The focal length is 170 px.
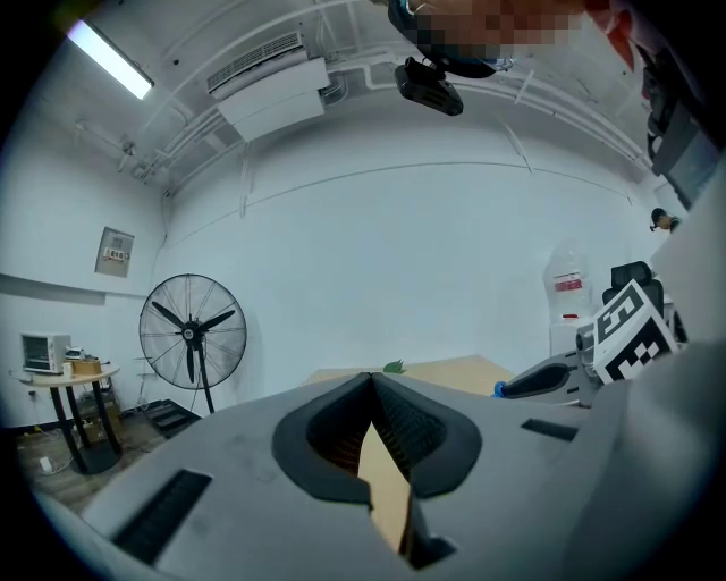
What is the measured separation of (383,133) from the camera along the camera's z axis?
1156 millimetres

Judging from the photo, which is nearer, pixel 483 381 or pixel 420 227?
pixel 483 381

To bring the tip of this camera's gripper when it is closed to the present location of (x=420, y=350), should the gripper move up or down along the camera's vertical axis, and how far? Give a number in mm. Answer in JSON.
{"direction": "down", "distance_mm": 295}

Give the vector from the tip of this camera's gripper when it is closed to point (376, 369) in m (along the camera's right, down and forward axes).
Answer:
(0.042, 0.401, 0.821)

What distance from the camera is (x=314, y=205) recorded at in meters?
1.14

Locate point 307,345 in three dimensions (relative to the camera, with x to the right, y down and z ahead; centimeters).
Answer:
(-37.9, 35.4, 103.5)

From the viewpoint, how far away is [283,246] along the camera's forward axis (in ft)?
3.73

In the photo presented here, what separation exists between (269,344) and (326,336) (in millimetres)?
438

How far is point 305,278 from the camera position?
3.556 feet

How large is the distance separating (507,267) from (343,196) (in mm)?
1205

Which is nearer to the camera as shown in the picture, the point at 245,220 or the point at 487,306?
the point at 487,306

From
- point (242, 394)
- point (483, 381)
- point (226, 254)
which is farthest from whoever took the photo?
point (226, 254)

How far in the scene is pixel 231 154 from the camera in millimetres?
1341

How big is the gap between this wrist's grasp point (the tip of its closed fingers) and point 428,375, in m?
0.78

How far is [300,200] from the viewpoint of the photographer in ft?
3.83

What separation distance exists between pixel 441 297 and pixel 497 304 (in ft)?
1.21

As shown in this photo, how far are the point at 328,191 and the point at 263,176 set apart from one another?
0.76 metres

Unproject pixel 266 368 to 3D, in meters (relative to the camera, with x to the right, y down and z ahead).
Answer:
(-0.720, 0.555, 1.054)

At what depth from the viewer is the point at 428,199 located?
1035 millimetres

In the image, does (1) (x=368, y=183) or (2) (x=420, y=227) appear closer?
(2) (x=420, y=227)

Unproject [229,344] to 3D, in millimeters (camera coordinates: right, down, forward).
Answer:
(-928, 365, 946)

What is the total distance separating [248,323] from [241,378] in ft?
1.49

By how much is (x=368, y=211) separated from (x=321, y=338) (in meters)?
0.88

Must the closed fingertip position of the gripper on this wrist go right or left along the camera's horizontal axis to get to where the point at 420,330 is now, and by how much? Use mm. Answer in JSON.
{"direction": "right", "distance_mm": 298}

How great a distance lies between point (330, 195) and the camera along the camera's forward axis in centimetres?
113.4

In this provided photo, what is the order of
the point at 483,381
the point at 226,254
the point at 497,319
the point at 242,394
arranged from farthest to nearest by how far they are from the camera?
the point at 226,254 > the point at 242,394 > the point at 497,319 > the point at 483,381

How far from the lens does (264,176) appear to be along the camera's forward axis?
4.157 feet
